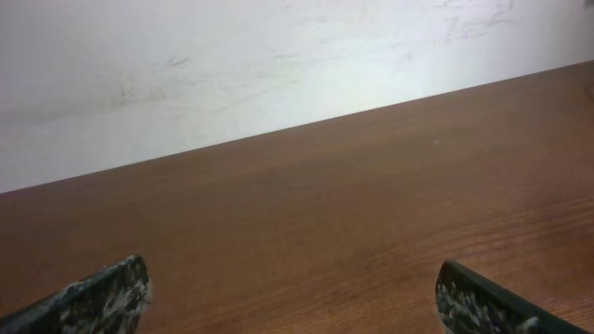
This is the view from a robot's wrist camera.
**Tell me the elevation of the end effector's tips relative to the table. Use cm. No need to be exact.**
approximately 17 cm

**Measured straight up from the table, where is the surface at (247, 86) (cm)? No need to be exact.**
approximately 10 cm

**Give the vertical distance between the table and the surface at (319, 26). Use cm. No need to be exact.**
approximately 18 cm

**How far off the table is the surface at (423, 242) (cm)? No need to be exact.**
approximately 0 cm

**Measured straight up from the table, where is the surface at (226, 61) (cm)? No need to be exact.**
approximately 15 cm

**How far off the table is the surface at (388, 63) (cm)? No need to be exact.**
approximately 9 cm

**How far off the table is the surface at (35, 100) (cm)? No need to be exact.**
approximately 15 cm

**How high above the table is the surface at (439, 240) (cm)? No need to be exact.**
approximately 0 cm

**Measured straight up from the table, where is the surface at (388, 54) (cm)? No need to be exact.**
approximately 11 cm

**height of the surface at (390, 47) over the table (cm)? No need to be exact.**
approximately 12 cm

